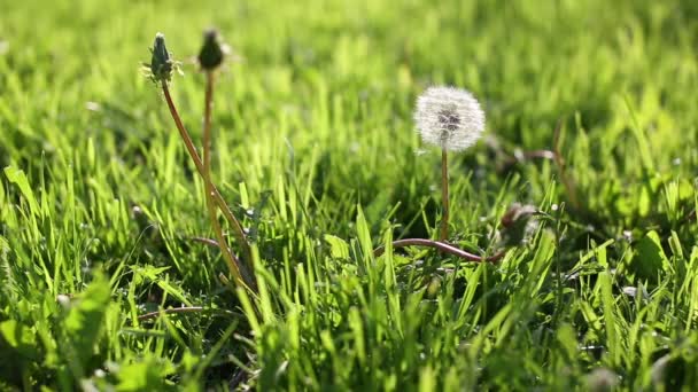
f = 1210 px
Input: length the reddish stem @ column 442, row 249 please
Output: 3.0 inches
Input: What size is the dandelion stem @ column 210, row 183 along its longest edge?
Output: 5.0 inches
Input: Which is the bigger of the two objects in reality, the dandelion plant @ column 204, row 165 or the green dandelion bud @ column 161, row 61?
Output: the dandelion plant
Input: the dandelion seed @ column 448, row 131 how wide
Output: 1.6 inches
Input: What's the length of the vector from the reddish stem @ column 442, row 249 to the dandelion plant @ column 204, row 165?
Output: 6.0 inches
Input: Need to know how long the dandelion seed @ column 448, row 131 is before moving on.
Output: 3.7 inches
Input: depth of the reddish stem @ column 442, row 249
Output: 28.7 inches
